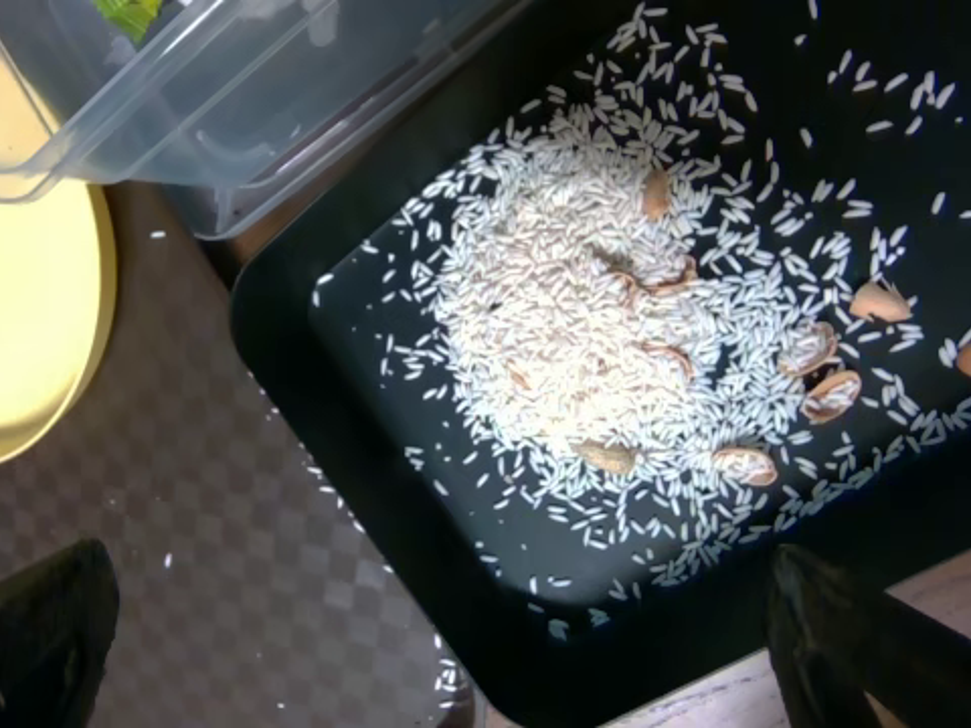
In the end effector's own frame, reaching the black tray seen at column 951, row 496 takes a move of 15cm right, 4cm down and 8cm forward.
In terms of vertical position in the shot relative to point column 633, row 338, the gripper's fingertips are further down.
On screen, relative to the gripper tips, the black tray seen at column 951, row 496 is higher.
